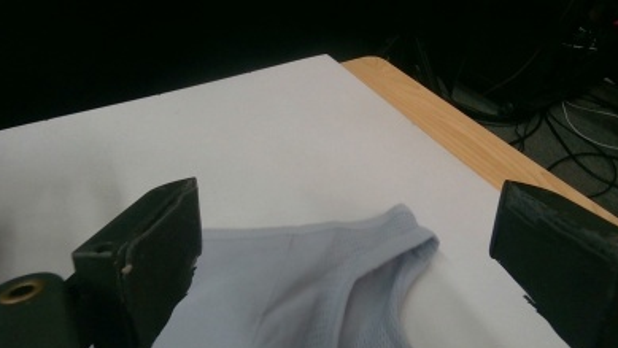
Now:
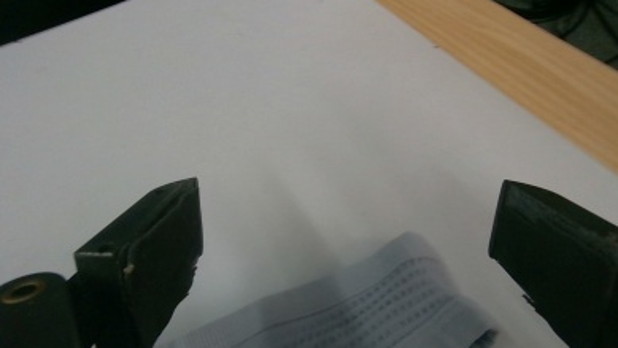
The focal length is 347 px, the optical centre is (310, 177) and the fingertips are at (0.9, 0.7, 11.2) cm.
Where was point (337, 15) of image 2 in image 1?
[354, 101]
